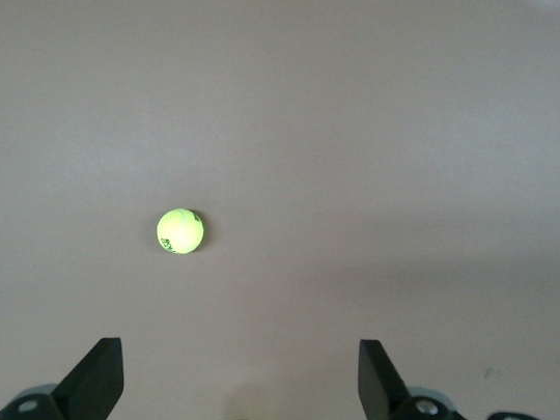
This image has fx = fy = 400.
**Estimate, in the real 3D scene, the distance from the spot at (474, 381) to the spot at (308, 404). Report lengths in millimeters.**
In the real scene, the spot at (474, 381) and the spot at (308, 404) are separated by 274 millimeters, point to point.

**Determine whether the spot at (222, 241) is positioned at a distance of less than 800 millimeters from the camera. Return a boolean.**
True

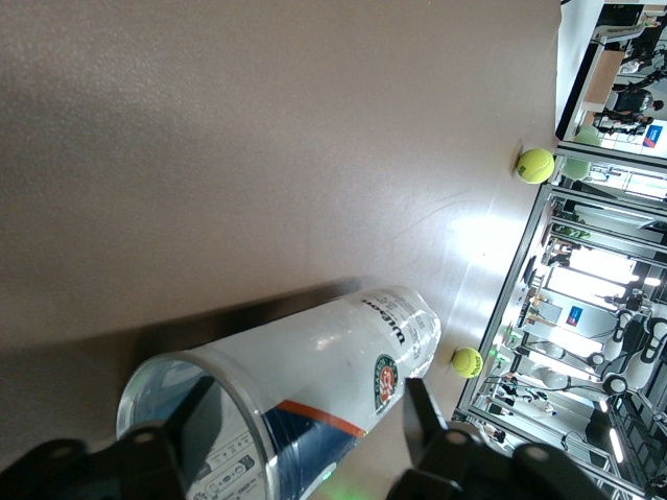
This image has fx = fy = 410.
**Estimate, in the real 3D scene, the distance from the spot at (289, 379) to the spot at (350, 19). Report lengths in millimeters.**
In the real scene, the spot at (289, 379) and the spot at (350, 19) are separated by 173 millimeters, point to point.

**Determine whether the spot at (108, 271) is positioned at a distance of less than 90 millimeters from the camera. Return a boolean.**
False

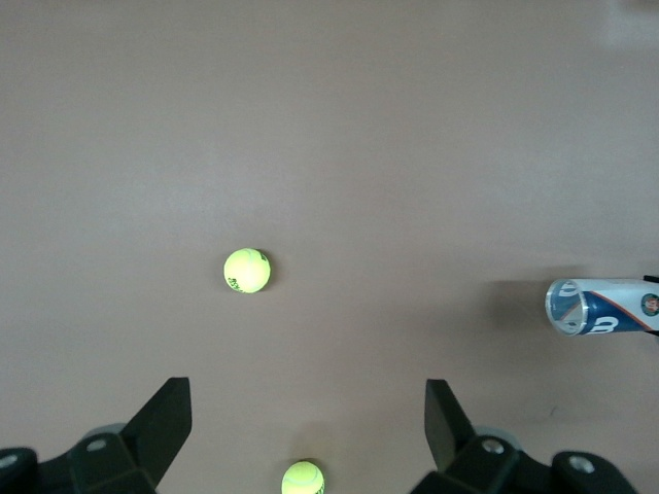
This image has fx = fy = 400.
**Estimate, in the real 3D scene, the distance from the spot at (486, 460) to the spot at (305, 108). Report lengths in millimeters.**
In the real scene, the spot at (486, 460) and the spot at (305, 108) are separated by 594 millimeters, point to point.

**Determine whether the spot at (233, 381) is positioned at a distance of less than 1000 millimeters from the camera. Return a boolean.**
True

